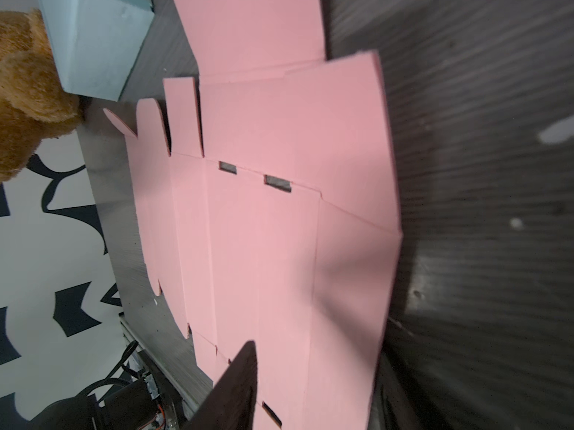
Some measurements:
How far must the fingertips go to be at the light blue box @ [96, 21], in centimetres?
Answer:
24 centimetres
